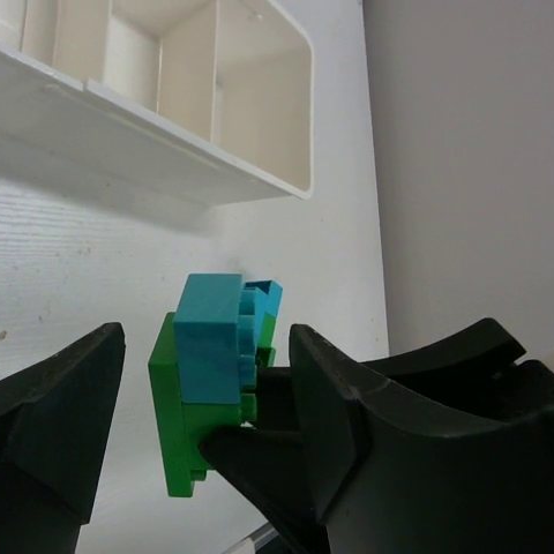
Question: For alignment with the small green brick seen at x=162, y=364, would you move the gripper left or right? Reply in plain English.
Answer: With the gripper as reference, the small green brick seen at x=162, y=364 sits to the left.

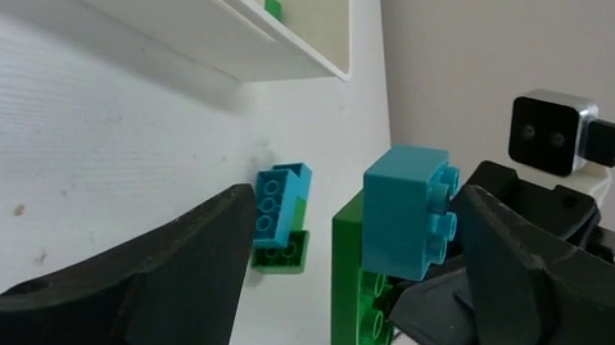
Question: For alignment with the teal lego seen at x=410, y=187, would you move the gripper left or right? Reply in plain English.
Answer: With the gripper as reference, the teal lego seen at x=410, y=187 sits to the right.

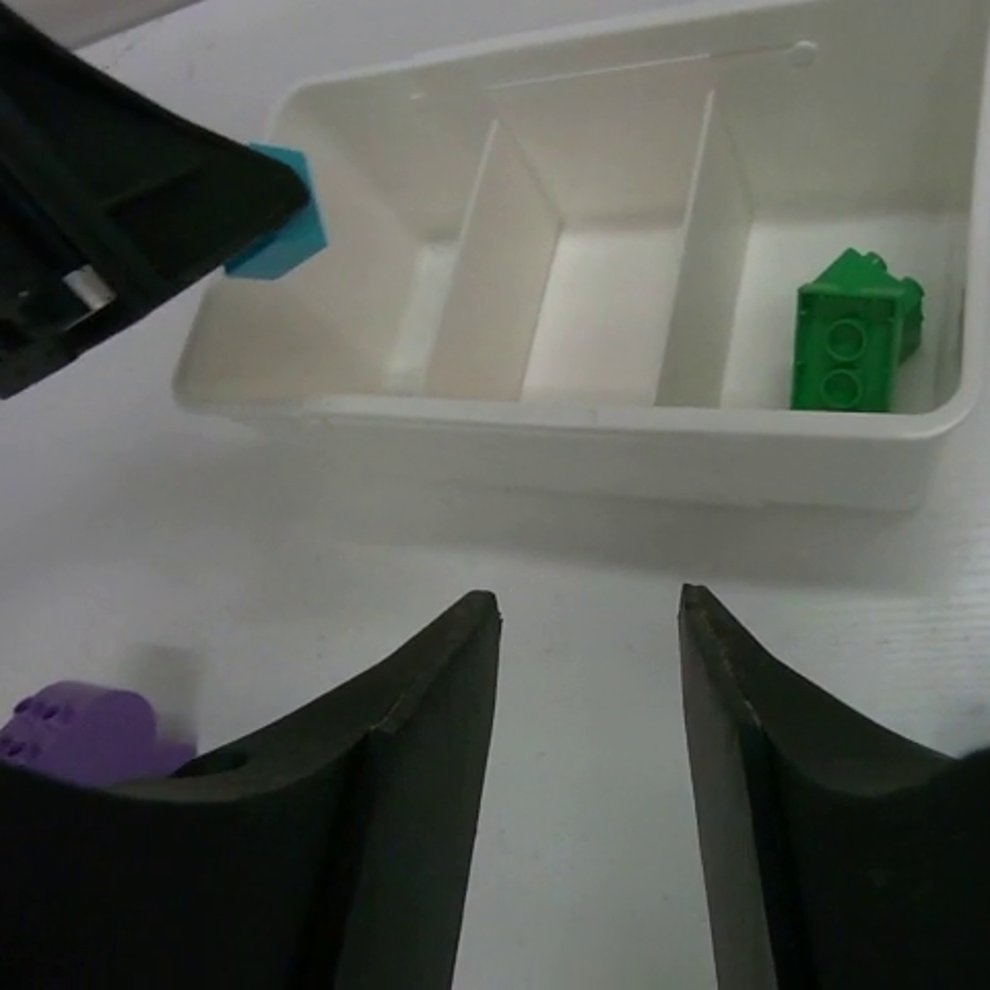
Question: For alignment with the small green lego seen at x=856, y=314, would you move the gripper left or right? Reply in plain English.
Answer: With the gripper as reference, the small green lego seen at x=856, y=314 sits to the right.

